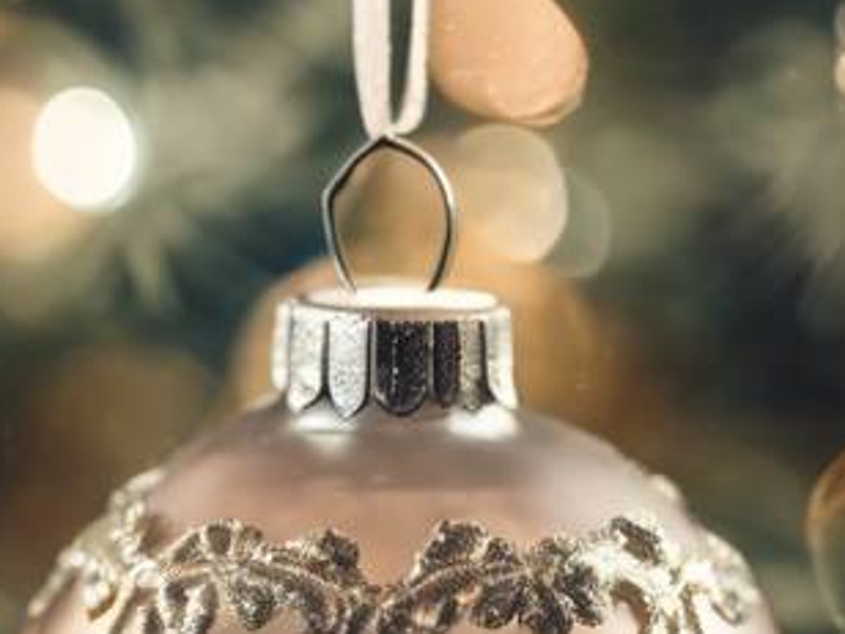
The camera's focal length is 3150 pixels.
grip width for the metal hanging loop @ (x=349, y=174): 0.5 inches
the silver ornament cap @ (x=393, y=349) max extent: 0.9 inches
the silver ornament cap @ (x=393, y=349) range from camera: 12.3 inches
